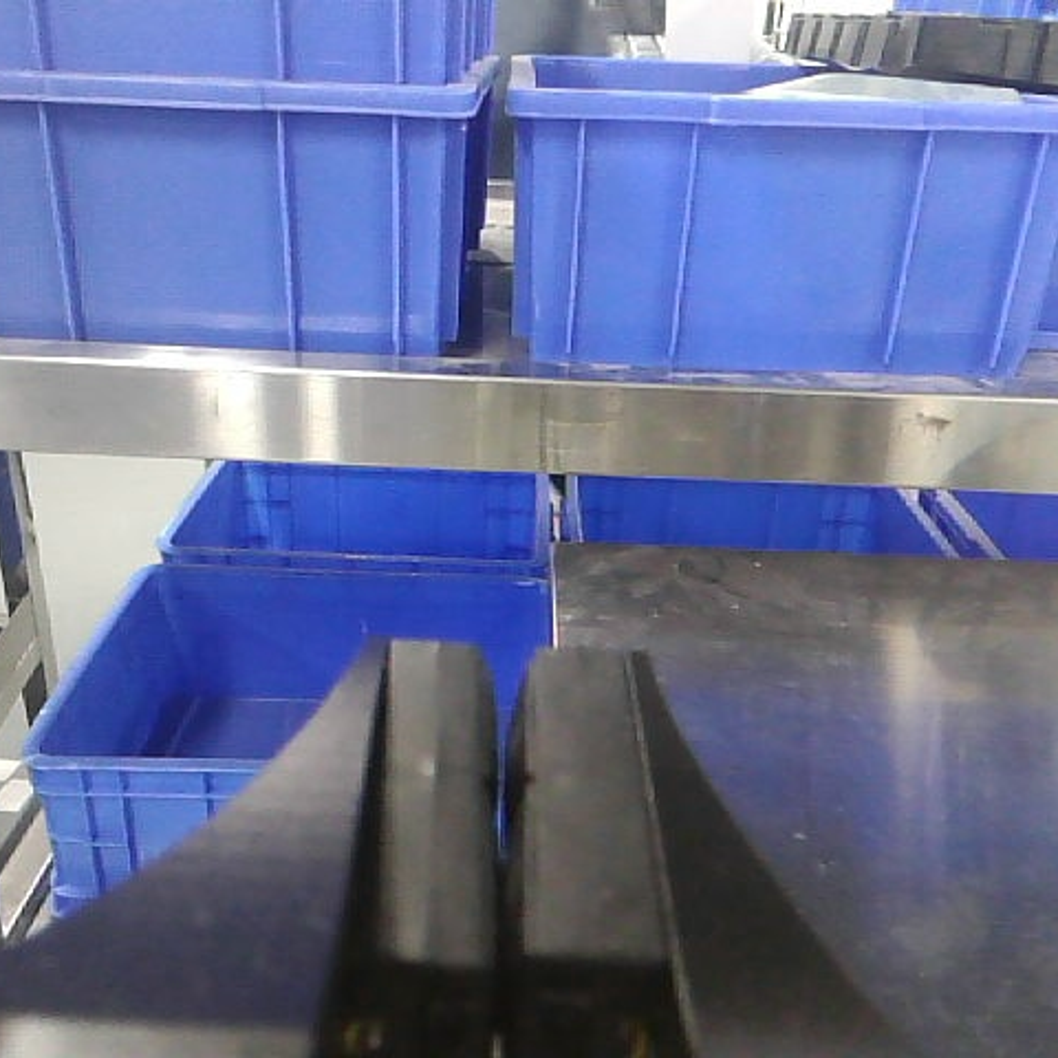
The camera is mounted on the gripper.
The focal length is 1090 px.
To retreat from the blue bin seen at (708, 230), should a gripper at the image's centre head right or left in the picture? Answer: left
Is it false that the blue bin seen at (708, 230) sits left of the photo's centre? Answer: yes
